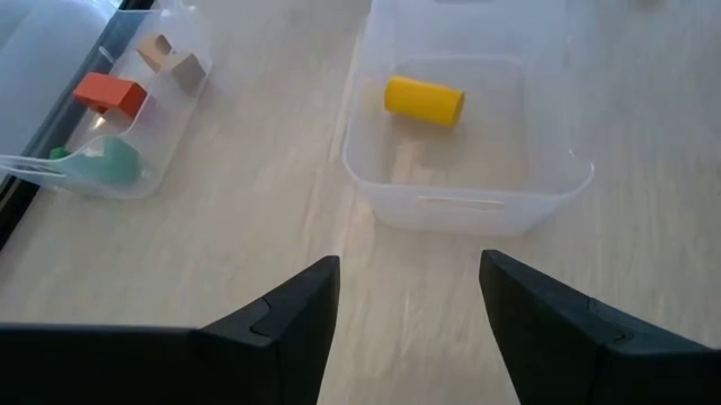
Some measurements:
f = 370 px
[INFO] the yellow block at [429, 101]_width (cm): 3
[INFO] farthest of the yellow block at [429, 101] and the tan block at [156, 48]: tan block
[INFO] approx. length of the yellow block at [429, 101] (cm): 6
